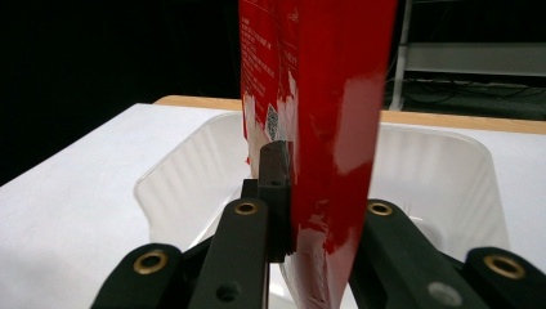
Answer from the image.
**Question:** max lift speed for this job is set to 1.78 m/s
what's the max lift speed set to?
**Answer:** 1.78 m/s

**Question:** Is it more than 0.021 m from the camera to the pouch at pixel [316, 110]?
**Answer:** Yes.

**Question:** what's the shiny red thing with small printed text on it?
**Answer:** it looks like a glossy packet or bag of some product.

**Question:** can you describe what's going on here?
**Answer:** a black gripper is holding a shiny package up close to the camera. behind it there's an open bin sitting on a table, and the background is mostly dark with some cables off to the right.

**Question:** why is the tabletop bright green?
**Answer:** it's not green, it's white

